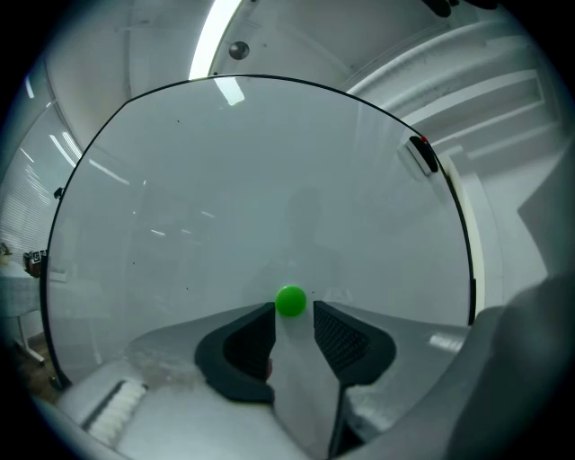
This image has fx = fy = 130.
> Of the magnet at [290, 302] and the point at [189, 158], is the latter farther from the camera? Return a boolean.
True
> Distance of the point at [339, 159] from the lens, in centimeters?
18.8 cm.
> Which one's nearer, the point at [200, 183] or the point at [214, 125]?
The point at [200, 183].
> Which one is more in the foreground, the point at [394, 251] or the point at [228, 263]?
The point at [228, 263].
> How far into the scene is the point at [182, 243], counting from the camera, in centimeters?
12.0 cm.
